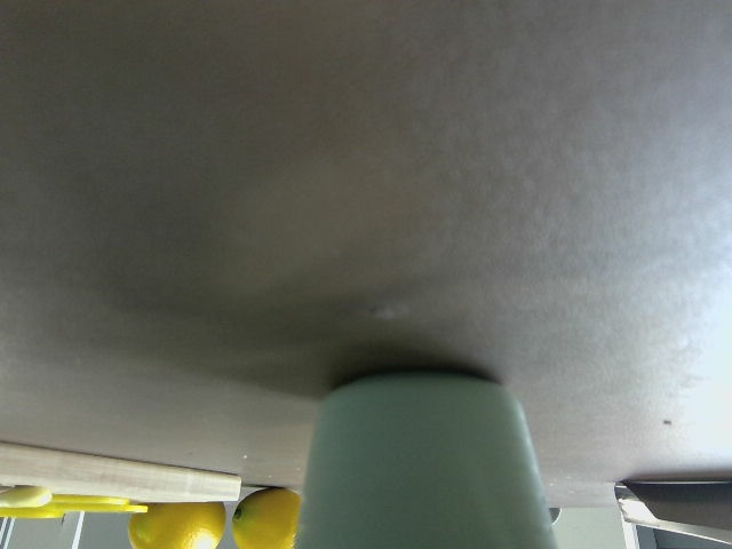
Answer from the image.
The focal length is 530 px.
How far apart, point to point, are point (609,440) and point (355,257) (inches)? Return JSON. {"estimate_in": 7.8}
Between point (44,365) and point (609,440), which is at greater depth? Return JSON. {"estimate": "point (609,440)"}
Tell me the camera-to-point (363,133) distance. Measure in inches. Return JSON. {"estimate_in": 2.1}
